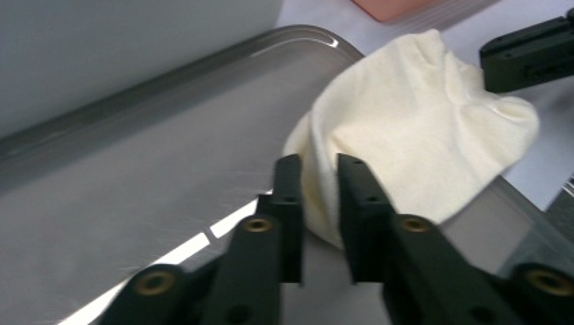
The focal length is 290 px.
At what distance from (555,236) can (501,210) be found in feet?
0.088

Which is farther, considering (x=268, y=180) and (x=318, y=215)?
(x=268, y=180)

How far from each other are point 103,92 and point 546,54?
0.727ft

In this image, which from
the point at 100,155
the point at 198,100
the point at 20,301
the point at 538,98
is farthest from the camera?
the point at 538,98

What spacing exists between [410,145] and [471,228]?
0.053 metres

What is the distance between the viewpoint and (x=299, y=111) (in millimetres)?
160

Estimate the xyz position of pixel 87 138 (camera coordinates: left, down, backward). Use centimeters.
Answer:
(9.2, -1.1, -13.4)

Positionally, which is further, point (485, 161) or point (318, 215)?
point (485, 161)

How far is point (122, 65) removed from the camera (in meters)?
0.131

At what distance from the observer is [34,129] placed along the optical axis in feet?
0.416

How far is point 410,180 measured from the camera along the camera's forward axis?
122mm

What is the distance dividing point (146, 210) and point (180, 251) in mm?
23

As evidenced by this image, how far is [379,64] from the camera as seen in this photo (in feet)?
0.459

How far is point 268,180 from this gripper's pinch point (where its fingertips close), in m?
0.030

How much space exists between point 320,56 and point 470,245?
13.2 cm

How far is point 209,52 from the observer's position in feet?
0.525

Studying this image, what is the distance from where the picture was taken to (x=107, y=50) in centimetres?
12.1

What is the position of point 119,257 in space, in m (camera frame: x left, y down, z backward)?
(0.065, 0.037, -0.113)

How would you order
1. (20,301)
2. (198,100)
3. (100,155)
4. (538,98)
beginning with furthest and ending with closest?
1. (538,98)
2. (198,100)
3. (100,155)
4. (20,301)

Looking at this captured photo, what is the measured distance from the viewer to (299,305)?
11.4 cm

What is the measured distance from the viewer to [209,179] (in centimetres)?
13.4

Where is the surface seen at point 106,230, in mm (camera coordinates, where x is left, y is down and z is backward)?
(72, 27, -116)

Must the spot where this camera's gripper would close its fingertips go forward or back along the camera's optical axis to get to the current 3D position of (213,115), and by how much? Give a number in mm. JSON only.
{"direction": "forward", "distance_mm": 37}

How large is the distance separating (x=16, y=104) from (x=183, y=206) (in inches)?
2.96

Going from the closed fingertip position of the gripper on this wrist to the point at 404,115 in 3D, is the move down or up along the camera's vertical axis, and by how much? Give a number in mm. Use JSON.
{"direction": "up", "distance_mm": 30}

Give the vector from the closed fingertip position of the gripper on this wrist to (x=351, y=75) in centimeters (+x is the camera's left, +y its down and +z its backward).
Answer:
(-1.8, -4.5, -1.2)

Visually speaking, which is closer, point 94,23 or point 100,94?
point 94,23
